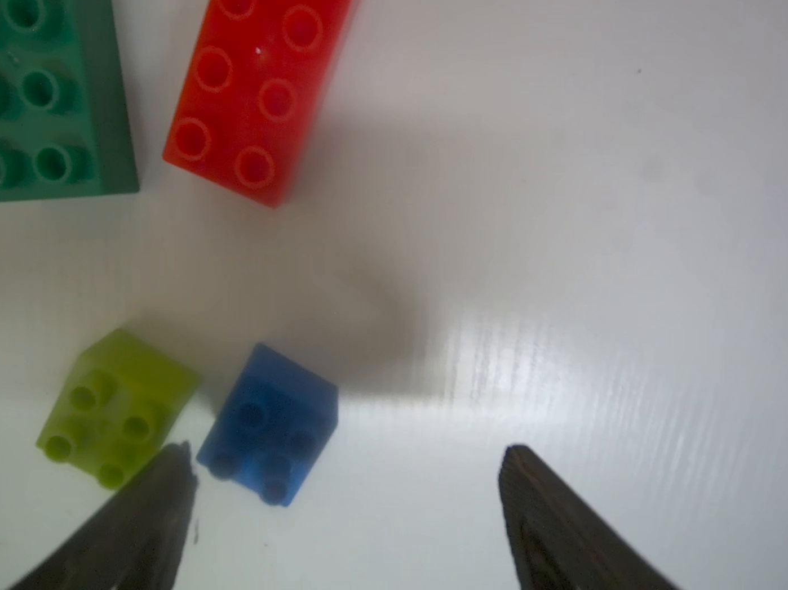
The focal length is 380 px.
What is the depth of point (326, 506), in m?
0.14
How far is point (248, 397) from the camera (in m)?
0.11
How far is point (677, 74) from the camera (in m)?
0.11
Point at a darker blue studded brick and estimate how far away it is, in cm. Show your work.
Position in the image: (275, 422)
Edge pixels: (225, 403), (318, 453)
Span in pixels = √((318 - 225)² + (453 - 403)²) = 106 px
Real span ≈ 3.0 cm
Distance = focal length × real span / span in pixels = 380 × 3.0 / 106 = 10.8 cm
